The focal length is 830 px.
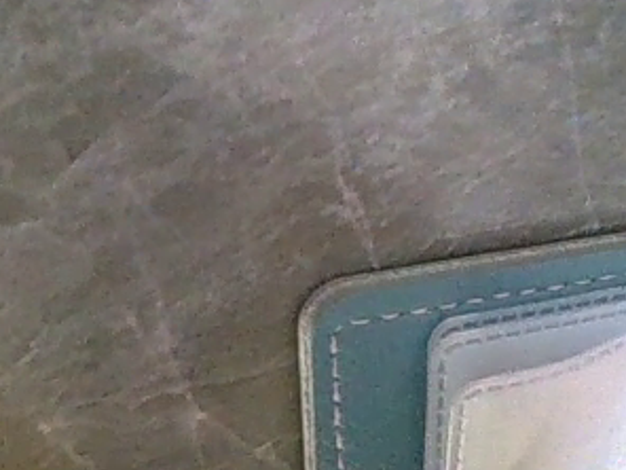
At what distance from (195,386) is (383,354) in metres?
0.020

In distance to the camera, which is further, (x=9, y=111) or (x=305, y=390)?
(x=305, y=390)

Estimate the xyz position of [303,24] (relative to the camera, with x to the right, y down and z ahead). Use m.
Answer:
(-0.001, -0.018, 0.071)

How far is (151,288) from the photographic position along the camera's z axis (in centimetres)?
7.7

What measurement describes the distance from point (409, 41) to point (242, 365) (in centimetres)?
3.5

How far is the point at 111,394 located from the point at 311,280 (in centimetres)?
2.2

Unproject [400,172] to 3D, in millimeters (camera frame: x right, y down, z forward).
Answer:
(8, -6, 80)

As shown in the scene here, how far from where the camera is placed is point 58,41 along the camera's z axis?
0.215 feet

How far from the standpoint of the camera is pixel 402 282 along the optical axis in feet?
0.278

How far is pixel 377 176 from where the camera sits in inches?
3.11

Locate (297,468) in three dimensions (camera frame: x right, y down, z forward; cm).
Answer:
(-0.2, 2.6, 9.1)

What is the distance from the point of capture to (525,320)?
0.091m

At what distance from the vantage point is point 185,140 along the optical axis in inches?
2.83

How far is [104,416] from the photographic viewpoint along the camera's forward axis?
0.081 m

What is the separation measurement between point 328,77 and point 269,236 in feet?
0.051

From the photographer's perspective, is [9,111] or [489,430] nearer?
[9,111]

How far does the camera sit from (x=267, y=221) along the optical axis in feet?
0.254

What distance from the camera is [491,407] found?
0.092 metres

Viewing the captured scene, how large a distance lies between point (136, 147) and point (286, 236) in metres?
0.017
